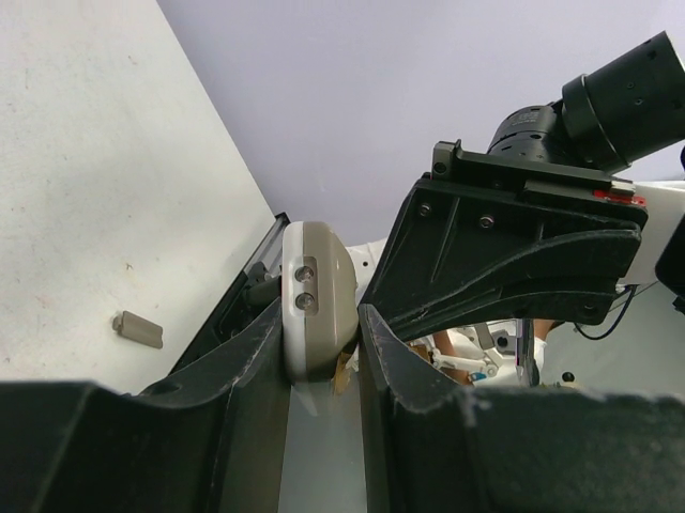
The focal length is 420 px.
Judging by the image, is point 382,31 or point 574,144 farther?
point 382,31

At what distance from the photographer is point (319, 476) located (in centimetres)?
54.5

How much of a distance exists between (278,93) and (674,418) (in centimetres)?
80.9

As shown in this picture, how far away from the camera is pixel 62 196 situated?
0.38 m

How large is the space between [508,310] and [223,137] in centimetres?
66.3

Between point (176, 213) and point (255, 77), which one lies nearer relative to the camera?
point (176, 213)

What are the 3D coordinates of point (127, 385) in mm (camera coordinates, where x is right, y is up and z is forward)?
(-187, -109, 367)

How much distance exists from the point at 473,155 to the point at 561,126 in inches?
3.39

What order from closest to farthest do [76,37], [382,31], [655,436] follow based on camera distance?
[655,436]
[76,37]
[382,31]

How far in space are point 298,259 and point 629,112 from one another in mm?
203

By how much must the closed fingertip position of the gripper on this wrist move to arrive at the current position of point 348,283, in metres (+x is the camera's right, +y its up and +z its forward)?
(0.007, 0.011, -0.026)

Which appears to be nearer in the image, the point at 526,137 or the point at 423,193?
the point at 423,193

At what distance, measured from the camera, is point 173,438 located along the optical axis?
4.8 centimetres

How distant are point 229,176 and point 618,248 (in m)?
0.63

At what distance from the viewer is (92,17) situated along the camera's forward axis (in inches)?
20.14

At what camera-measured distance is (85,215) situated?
0.39 metres

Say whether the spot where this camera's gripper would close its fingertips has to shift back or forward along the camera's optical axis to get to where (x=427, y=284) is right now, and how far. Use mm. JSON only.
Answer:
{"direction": "forward", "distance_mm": 29}

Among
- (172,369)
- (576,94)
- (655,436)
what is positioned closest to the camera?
(655,436)

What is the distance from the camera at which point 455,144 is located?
7.98 inches

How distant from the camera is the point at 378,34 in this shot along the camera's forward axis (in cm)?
71.0

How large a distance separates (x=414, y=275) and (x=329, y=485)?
45.9cm

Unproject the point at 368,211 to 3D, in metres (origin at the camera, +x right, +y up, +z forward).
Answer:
(0.057, 0.101, 0.844)

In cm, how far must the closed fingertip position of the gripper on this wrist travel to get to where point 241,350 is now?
5.6

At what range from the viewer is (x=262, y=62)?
74.4cm

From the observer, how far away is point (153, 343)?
0.41 m

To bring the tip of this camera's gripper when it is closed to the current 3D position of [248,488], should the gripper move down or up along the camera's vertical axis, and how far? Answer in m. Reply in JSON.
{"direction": "down", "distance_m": 0.025}

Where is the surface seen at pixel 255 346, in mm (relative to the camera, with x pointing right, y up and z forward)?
(-20, -20, 99)
